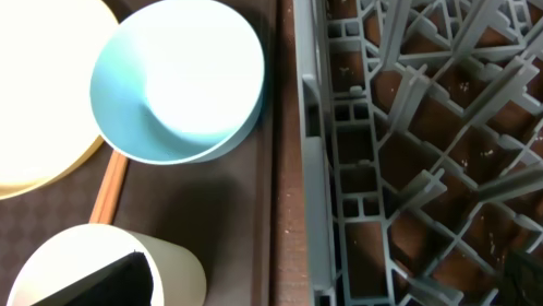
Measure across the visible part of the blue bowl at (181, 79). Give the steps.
Real size ≈ 11.7 cm
Opposite edges: (91, 80), (264, 80)
Apparent size = 264 - 91 = 173 px
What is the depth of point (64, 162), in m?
0.271
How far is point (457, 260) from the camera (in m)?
0.233
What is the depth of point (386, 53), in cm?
24.8
